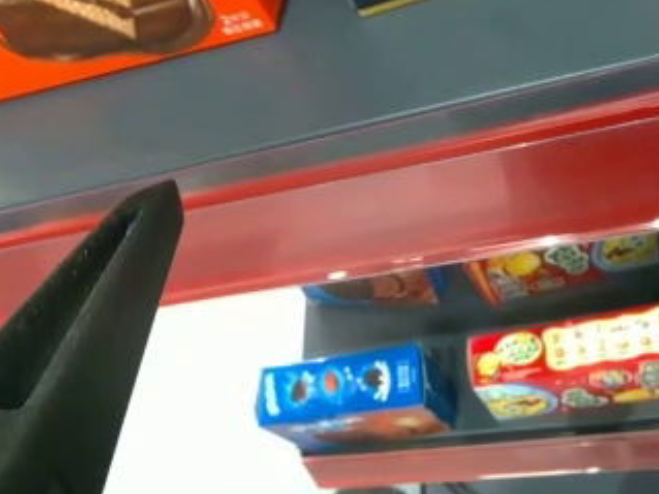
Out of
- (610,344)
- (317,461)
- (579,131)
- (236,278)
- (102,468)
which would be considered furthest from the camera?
(317,461)

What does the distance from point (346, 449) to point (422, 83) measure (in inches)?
16.60

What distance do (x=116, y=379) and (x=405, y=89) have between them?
0.128 meters

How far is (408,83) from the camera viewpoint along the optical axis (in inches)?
7.80

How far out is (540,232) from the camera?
197mm

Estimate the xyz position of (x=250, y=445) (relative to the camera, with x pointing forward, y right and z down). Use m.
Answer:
(1.192, -0.135, 0.345)

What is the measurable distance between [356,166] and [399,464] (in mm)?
410

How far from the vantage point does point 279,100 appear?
0.215 m

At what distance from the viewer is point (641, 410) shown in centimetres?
48.2

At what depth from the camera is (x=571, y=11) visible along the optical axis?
7.40 inches

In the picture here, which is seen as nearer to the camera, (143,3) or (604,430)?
(143,3)

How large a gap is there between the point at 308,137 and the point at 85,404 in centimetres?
12.7

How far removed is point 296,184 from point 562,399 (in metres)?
0.360

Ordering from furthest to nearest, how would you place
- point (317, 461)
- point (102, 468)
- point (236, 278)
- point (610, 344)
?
1. point (317, 461)
2. point (610, 344)
3. point (236, 278)
4. point (102, 468)

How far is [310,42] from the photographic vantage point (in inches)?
8.70

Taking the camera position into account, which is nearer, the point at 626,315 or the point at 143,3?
the point at 143,3

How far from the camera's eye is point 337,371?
510 millimetres

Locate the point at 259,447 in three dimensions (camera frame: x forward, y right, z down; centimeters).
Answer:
(118.0, -11.9, 34.5)

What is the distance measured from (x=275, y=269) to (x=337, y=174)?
4.3 centimetres

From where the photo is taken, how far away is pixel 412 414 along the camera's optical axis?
1.620 feet

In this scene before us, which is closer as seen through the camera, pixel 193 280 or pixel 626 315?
pixel 193 280

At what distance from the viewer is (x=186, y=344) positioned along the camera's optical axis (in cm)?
132.5

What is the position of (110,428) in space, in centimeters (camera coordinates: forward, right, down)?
(9.9, -3.1, 2.6)
